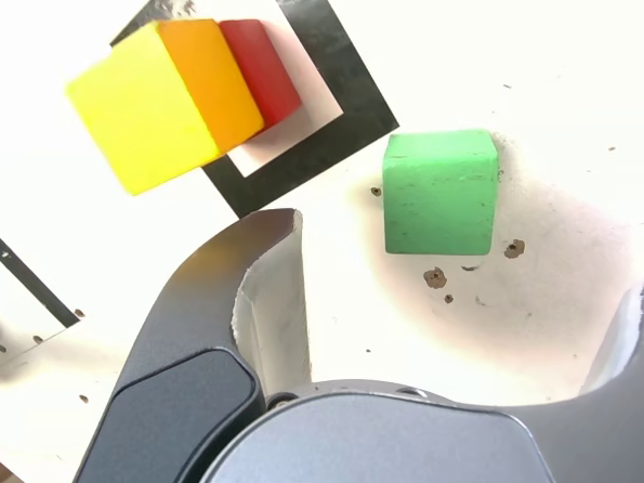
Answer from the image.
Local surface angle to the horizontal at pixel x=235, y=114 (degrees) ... 90
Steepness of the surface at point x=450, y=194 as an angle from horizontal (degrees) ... 1
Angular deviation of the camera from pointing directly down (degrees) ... 31
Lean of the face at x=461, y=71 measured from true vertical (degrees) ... 90
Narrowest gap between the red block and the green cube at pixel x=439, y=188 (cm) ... 4
